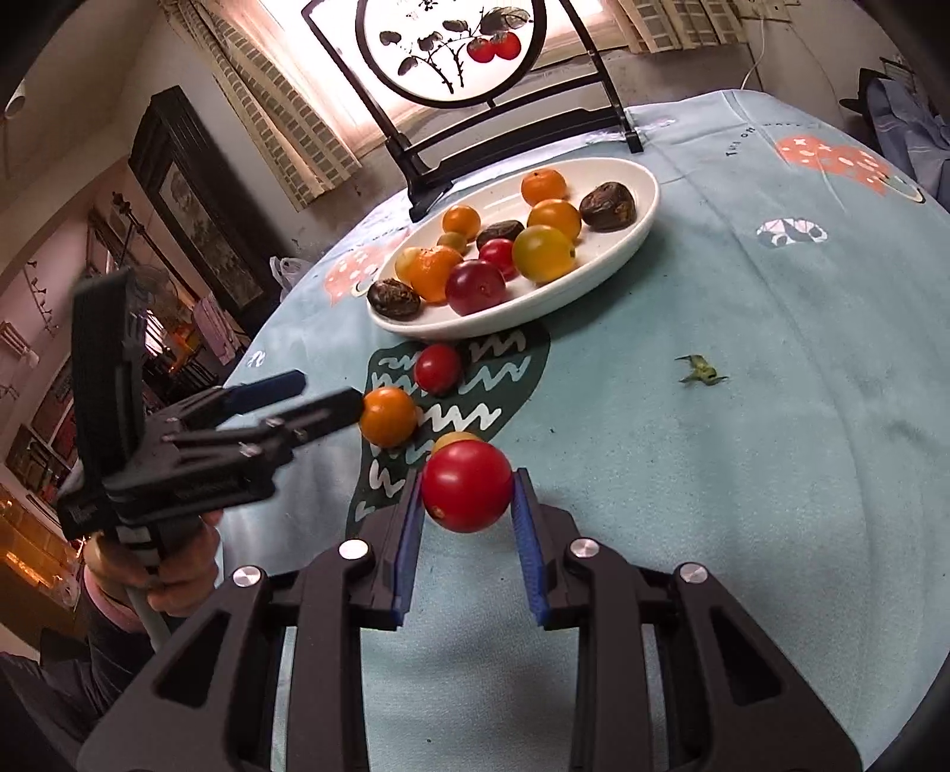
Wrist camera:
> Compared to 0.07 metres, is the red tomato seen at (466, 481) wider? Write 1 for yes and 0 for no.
0
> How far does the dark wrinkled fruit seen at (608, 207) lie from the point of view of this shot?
Approximately 0.226 metres.
